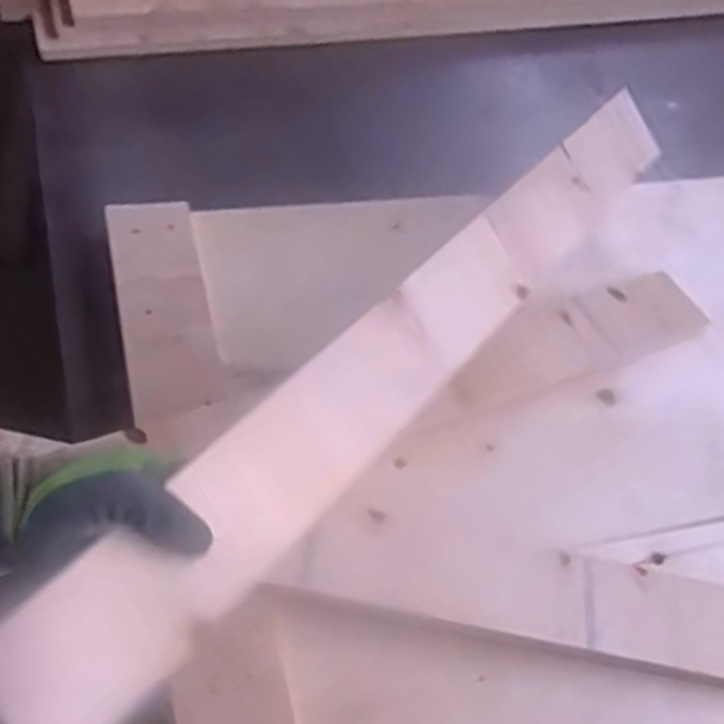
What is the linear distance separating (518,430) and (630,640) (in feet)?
0.790

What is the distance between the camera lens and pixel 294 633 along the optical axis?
692mm

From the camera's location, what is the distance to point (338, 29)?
1.324m

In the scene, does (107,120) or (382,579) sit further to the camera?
(107,120)

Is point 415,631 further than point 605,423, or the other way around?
point 605,423

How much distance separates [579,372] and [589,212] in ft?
0.602

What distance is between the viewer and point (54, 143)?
1063 millimetres

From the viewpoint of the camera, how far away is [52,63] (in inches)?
47.29

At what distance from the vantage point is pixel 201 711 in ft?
2.139

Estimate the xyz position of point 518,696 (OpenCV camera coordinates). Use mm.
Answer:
(133, 283, 696)

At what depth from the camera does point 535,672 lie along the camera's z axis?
708mm

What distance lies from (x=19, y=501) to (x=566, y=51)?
4.131ft

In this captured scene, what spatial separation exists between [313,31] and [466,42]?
25.5 cm

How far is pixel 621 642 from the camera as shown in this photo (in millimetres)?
719

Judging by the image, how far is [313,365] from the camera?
648mm

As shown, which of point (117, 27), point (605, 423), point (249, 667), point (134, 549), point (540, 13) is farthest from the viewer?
point (540, 13)

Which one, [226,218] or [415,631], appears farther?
[226,218]

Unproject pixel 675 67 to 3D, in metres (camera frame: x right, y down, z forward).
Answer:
(0.551, -0.514, 1.519)

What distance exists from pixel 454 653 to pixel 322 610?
4.73 inches

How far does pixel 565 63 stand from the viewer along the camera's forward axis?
1442mm

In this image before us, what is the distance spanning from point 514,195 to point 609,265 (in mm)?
266

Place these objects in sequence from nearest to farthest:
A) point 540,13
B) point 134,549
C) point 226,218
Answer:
point 134,549 < point 226,218 < point 540,13

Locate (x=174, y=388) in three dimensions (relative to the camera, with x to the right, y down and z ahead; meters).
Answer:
(-0.180, 0.026, 0.813)
